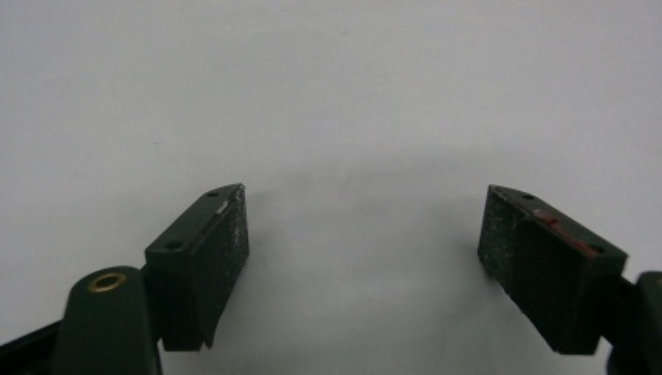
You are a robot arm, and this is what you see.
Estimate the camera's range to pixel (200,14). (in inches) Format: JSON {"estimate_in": 6.6}
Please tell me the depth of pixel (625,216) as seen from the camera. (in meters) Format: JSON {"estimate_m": 0.113}
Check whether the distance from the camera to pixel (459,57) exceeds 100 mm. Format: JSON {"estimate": true}
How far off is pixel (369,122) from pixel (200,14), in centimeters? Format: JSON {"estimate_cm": 10.5}
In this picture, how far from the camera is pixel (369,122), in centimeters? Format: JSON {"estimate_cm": 13.4}
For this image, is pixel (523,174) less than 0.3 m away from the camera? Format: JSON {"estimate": true}
